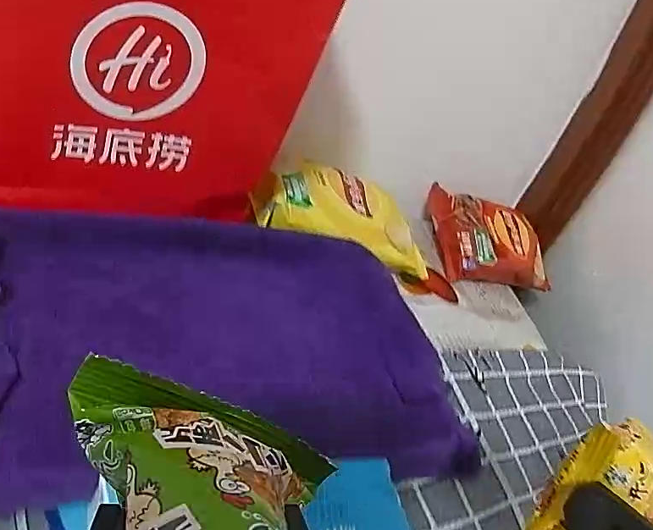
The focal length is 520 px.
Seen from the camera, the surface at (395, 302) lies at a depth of 428 mm.
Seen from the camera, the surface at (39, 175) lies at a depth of 320 mm.
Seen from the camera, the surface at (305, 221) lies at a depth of 454 mm.
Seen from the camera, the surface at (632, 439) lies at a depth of 147 mm.
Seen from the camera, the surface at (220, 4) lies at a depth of 288 mm.
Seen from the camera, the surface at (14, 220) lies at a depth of 317 mm.
